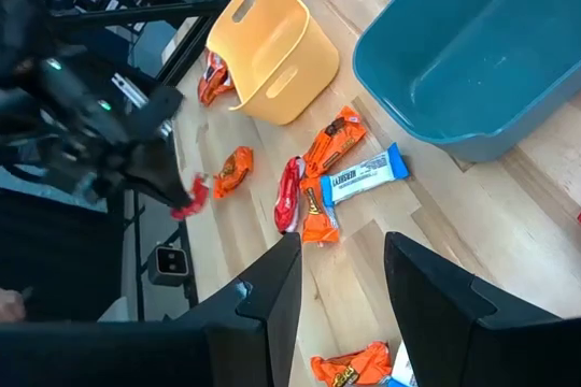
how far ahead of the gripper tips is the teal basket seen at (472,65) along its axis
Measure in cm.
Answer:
approximately 22.1 cm
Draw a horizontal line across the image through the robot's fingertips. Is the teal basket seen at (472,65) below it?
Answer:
no
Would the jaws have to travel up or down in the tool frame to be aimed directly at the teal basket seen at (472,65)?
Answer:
up
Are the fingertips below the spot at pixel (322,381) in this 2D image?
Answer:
no
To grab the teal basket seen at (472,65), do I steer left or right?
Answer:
right
